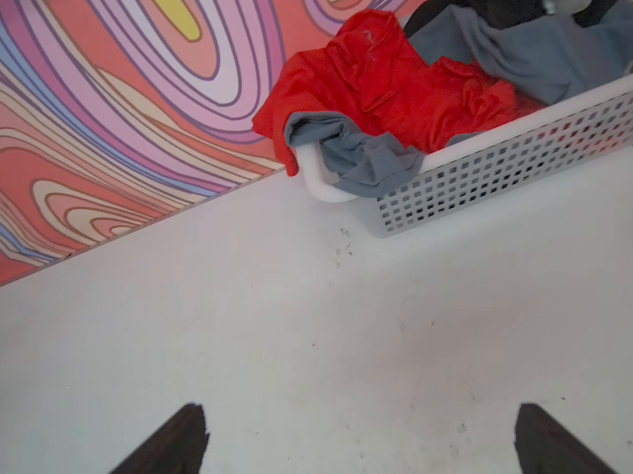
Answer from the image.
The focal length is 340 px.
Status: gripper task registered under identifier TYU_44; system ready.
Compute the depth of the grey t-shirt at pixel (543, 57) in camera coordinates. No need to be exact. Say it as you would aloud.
two hundred fifty-eight millimetres
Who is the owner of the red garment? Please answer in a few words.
Cannot be determined from the photo.
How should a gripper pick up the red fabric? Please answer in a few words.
Pinch a loose fold and lift gently.
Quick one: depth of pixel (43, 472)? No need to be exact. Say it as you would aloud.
three hundred forty-one millimetres
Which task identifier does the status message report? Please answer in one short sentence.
The reported task identifier is TYU_44.
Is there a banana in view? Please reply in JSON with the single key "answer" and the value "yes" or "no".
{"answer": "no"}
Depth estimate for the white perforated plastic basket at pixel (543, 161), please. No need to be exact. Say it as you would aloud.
two hundred seventy-eight millimetres
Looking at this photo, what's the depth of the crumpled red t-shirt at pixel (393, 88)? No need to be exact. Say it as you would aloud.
three hundred eighty-three millimetres
